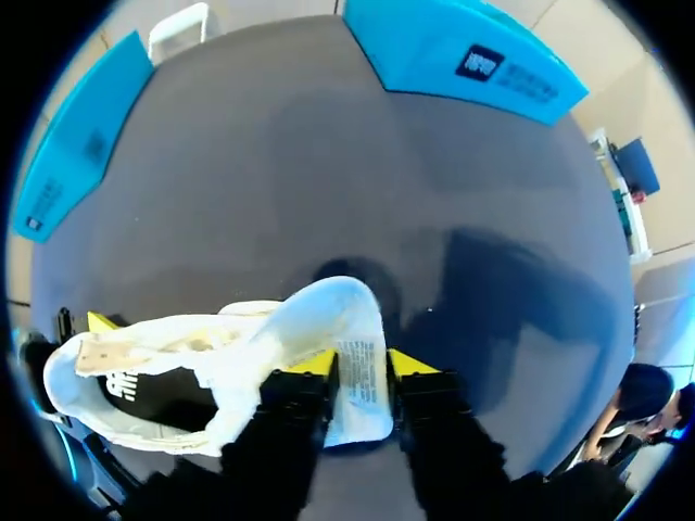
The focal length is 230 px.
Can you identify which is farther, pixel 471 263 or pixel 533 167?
pixel 533 167

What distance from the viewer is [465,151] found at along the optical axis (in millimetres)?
212

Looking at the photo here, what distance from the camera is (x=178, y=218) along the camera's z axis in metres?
0.154

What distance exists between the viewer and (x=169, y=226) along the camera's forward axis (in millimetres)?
152

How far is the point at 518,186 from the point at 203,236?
0.336 meters

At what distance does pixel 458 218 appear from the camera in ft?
0.639

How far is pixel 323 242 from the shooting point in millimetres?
172

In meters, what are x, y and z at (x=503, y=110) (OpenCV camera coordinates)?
(0.222, -0.248, 0.246)

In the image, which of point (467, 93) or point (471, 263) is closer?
point (471, 263)

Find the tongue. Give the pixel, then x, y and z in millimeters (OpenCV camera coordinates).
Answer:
(342, 304), at (-11, 20, 118)

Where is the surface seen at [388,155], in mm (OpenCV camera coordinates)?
(23, -103, 193)

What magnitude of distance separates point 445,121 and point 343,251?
0.199m

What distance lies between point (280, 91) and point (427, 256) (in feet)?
0.783

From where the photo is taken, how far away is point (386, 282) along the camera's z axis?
17.5cm

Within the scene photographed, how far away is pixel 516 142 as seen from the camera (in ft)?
0.774

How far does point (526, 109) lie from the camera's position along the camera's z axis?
235 mm

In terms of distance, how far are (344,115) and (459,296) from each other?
206 mm

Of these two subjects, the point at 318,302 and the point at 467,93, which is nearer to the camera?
the point at 318,302
